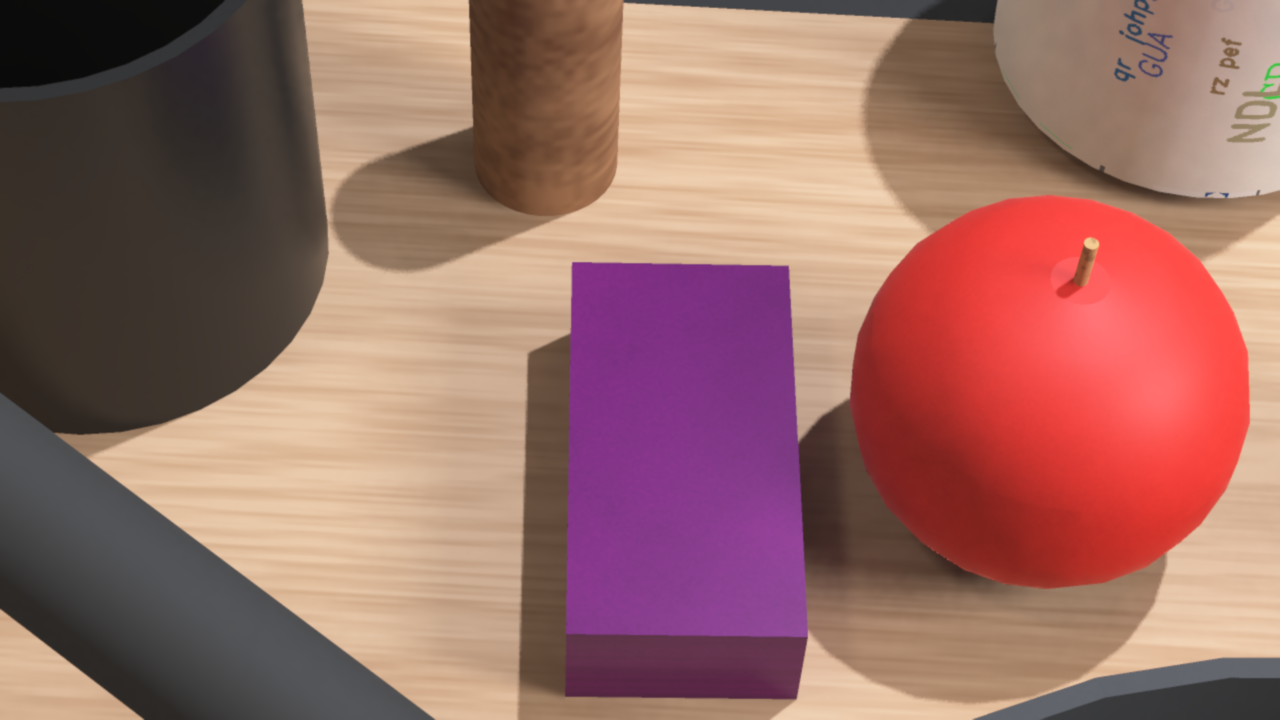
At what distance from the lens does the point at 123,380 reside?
45.4cm

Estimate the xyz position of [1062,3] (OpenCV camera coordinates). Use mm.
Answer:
(85, -71, 485)

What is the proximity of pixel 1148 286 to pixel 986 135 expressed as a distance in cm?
11.1

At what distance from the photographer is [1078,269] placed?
0.409 m

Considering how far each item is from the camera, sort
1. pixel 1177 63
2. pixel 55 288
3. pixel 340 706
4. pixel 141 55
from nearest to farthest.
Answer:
pixel 340 706, pixel 55 288, pixel 1177 63, pixel 141 55

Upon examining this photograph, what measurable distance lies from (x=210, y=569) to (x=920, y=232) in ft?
0.770

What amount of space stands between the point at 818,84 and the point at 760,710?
6.03 inches

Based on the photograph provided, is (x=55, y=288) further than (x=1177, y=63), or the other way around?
(x=1177, y=63)

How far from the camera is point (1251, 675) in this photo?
0.313 meters

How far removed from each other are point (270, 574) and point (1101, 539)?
0.499 ft

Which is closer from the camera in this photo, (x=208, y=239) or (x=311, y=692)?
(x=311, y=692)

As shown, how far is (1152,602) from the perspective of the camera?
1.484 ft

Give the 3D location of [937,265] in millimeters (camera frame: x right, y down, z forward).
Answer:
(52, -17, 424)

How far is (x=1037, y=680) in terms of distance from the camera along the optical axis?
1.450ft

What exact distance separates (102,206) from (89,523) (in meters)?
0.124

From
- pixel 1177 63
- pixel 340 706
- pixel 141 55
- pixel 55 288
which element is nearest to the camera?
pixel 340 706

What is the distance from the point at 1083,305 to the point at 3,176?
18.3 centimetres

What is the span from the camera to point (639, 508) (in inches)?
17.07

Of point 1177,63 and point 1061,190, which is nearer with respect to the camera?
point 1177,63

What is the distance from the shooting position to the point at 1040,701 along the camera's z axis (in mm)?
310

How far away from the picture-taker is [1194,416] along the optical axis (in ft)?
1.346

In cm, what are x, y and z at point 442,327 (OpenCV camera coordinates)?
(-4.0, -0.7, 48.4)

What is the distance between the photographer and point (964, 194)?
509 mm
